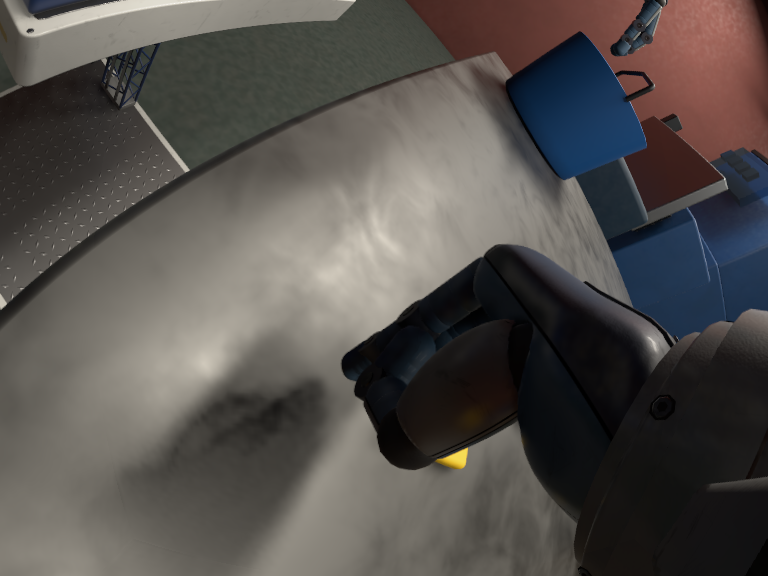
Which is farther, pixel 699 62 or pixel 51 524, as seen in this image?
pixel 699 62

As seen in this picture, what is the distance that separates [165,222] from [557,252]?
52.7 cm

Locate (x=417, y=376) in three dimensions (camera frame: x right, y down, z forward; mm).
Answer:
(8, 22, 90)

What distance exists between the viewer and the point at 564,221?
2.119 ft

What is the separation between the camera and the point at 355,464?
0.154 m

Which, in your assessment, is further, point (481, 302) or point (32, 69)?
point (32, 69)

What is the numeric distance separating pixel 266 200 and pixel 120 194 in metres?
0.798

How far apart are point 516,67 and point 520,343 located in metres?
4.664

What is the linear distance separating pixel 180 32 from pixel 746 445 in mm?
381

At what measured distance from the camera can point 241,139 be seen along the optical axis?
4.081 ft

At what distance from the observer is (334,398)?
15.9cm

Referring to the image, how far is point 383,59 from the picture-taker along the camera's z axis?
237.9 centimetres

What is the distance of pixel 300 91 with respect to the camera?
62.22 inches

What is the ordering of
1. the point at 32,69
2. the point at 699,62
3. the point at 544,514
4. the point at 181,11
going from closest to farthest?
the point at 32,69 < the point at 181,11 < the point at 544,514 < the point at 699,62

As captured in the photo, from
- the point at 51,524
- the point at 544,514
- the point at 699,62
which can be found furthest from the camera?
the point at 699,62

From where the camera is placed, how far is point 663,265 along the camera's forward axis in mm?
1811

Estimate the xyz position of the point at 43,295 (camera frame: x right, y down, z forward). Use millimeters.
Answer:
(-112, 2, 86)

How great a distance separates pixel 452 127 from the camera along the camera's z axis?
0.377 metres

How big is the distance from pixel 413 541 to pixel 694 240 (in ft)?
7.754

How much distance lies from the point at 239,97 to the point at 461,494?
1.555 meters

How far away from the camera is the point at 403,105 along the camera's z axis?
0.310 meters

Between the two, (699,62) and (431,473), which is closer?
(431,473)

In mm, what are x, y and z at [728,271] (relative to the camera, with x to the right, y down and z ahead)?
(2629, -126, 1963)
